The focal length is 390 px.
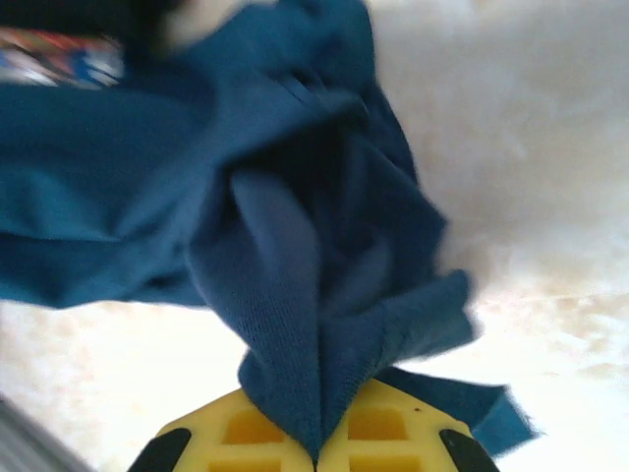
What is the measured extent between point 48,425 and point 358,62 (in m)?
0.551

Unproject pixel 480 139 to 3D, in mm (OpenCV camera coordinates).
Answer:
(94, -58, 219)

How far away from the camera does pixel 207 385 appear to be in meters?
0.332

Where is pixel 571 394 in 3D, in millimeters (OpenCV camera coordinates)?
(132, 79, 196)

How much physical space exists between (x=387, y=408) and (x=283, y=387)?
0.020m

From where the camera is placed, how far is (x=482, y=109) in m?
0.218

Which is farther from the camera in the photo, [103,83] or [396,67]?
[103,83]

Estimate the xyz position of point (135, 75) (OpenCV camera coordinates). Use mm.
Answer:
(-166, -152, 354)

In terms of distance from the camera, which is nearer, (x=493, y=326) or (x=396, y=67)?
(x=493, y=326)

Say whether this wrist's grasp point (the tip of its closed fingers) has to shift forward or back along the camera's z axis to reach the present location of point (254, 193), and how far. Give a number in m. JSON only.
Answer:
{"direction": "forward", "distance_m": 0.063}

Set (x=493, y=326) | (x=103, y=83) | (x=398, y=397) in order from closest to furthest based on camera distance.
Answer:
(x=398, y=397) → (x=493, y=326) → (x=103, y=83)

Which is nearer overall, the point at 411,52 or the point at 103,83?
the point at 411,52

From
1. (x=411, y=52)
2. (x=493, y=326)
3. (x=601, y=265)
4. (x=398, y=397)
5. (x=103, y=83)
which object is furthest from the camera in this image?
(x=103, y=83)

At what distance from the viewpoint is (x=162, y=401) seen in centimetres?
36.3

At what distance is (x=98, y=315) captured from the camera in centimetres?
41.9

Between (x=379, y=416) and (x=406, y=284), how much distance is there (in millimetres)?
154

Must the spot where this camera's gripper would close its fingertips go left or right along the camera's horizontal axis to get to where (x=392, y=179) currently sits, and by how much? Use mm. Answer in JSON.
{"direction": "right", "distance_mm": 45}

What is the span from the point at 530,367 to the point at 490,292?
0.044m

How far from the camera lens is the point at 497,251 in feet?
0.702

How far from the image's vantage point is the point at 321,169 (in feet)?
0.728

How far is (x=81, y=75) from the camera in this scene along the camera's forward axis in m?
0.366

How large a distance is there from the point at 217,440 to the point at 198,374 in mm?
302

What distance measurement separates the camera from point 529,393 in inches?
8.11

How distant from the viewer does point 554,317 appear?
200 millimetres

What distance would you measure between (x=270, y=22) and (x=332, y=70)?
0.201 feet

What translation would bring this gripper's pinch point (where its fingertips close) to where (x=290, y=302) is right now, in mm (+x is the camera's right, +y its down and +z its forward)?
(-7, -20, 1)

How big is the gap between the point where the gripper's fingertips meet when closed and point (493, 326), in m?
0.158
